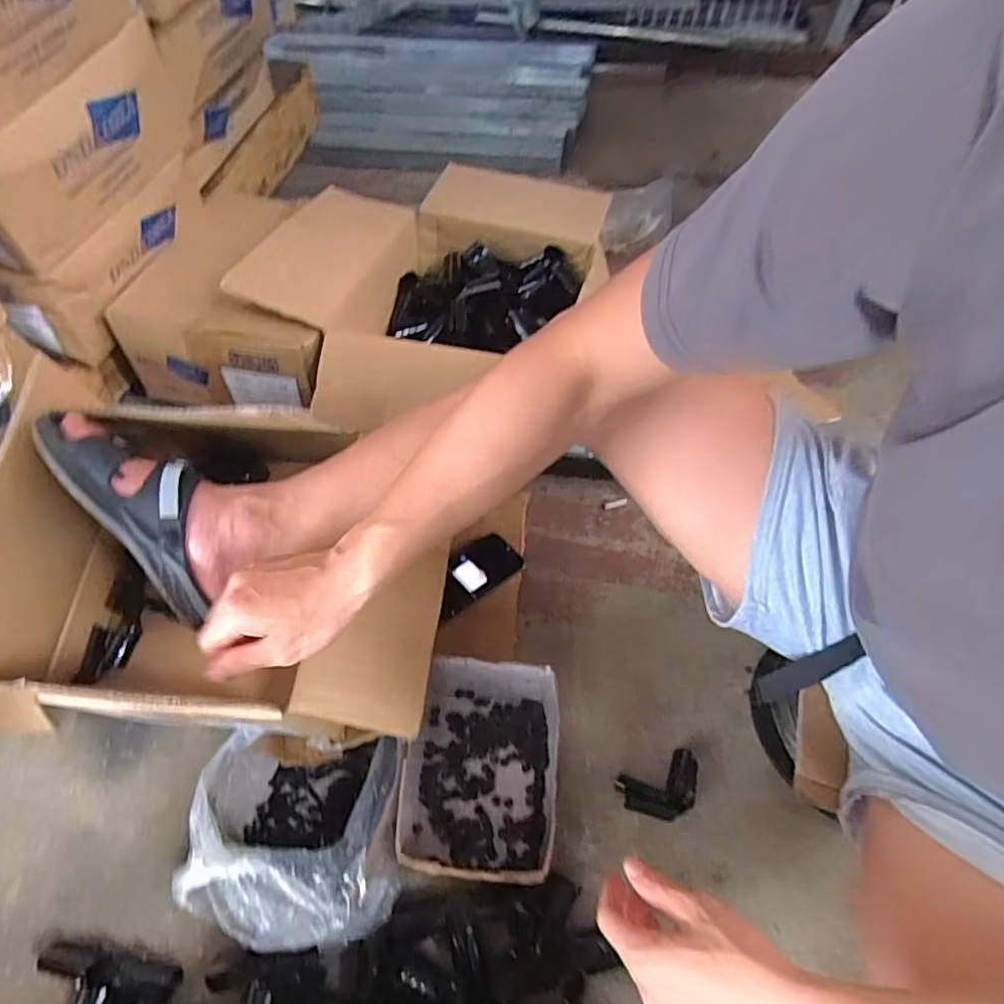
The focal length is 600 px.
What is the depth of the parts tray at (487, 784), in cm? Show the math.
Endpoints: (477, 659), (477, 880)
True size ≈ 23.4 cm
Size in pixels = 880 - 659 = 221 px
Depth = focal length * true size / size in pixels = 600 * 23.4 / 221 = 63.5 cm
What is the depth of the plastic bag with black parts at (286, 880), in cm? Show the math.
Endpoints: (172, 877), (401, 877)
True size ≈ 22.4 cm
Size in pixels = 401 - 172 = 229 px
Depth = focal length * true size / size in pixels = 600 * 22.4 / 229 = 58.7 cm
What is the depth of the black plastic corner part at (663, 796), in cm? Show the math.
Endpoints: (613, 783), (698, 783)
True size ≈ 8.9 cm
Size in pixels = 698 - 613 = 85 px
Depth = focal length * true size / size in pixels = 600 * 8.9 / 85 = 62.8 cm
